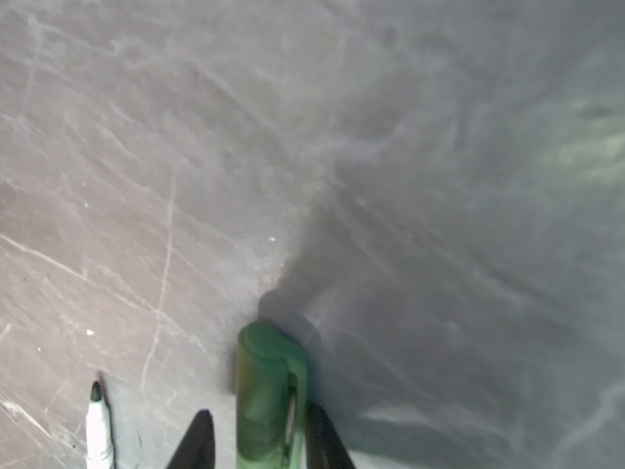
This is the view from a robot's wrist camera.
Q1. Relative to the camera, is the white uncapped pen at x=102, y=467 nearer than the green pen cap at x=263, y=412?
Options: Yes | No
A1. No

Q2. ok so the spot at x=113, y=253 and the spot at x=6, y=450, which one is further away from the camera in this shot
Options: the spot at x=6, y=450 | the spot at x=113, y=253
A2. the spot at x=6, y=450

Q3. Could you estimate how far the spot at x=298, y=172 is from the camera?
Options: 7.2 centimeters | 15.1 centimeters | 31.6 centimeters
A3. 7.2 centimeters

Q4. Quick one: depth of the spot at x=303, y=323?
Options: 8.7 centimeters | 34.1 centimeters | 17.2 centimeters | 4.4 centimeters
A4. 8.7 centimeters

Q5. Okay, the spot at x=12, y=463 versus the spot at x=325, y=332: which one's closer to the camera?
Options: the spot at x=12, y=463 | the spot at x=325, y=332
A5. the spot at x=325, y=332

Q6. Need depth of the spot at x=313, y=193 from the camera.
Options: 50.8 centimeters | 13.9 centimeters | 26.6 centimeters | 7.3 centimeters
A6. 7.3 centimeters

